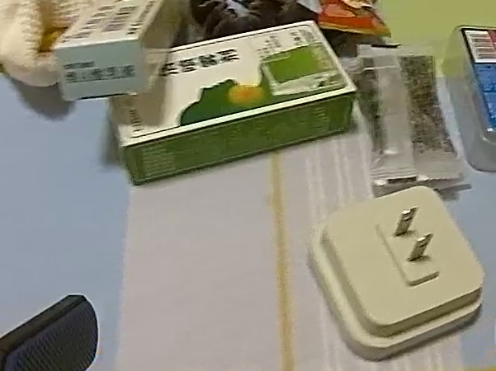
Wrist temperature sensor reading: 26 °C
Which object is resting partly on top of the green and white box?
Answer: A smaller, pale box
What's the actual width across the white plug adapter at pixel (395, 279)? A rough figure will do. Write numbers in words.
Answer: six centimetres
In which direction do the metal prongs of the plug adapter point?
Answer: The metal prongs point upward.
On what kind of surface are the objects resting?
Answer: A surface with a striped pattern
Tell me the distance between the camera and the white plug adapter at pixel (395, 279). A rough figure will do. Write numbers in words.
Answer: twenty-four centimetres
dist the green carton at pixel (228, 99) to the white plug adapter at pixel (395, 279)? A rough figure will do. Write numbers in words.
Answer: eleven centimetres
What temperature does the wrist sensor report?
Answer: 26 °C
